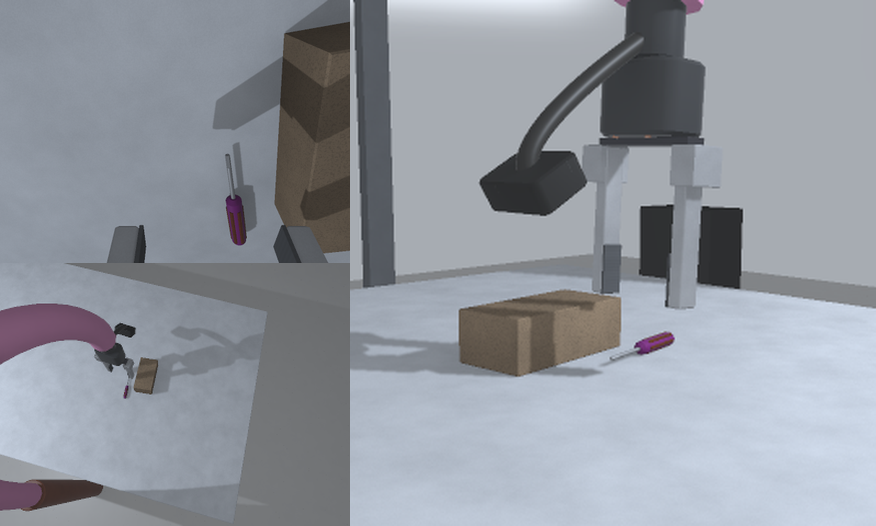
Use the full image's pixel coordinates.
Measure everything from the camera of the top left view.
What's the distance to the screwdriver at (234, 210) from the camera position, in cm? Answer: 17.5 cm.
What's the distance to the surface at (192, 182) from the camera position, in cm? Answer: 17.7 cm.
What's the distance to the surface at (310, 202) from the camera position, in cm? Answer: 12.6 cm.
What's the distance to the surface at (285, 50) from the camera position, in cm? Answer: 12.6 cm.
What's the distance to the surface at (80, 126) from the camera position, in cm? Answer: 15.3 cm.
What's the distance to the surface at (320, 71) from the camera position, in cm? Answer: 9.6 cm.
